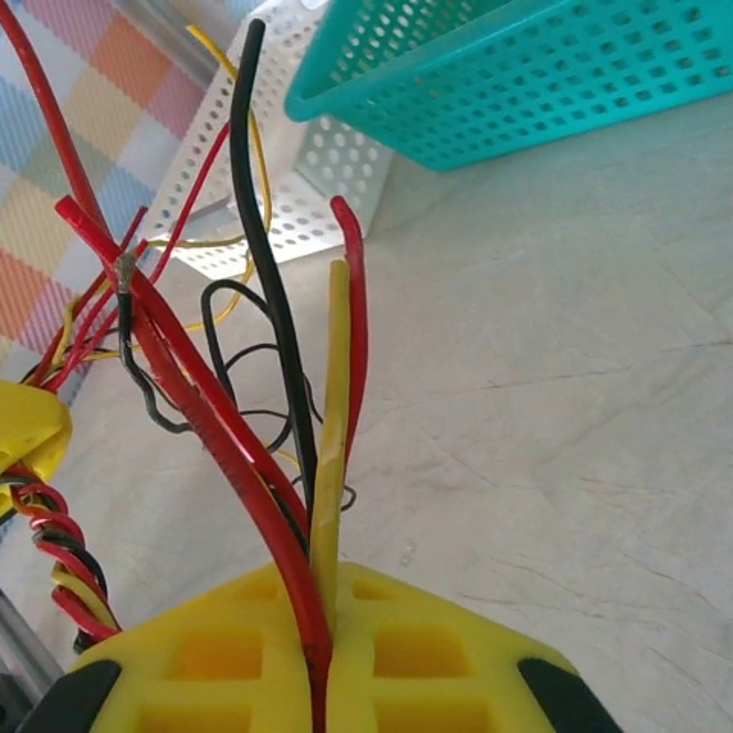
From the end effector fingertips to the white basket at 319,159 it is 33.7cm.
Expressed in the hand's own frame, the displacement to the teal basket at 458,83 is 7.2cm to the right, 6.9cm up and 26.0cm forward.
